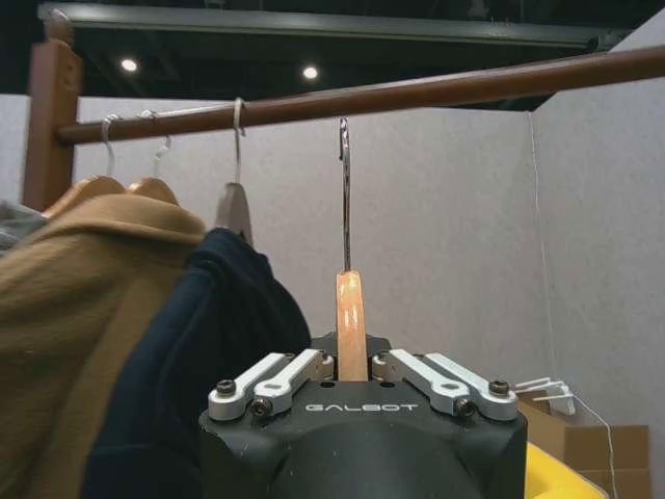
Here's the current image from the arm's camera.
distance from camera to the point at (67, 106)	0.45m
the point at (512, 160) depth	1.72m
distance from camera to the point at (38, 90)	0.43m
depth reading for the point at (312, 245)	1.83m
the point at (223, 150) range from camera	1.78m
the point at (363, 235) camera depth	1.84m
the point at (504, 219) camera range	1.74m
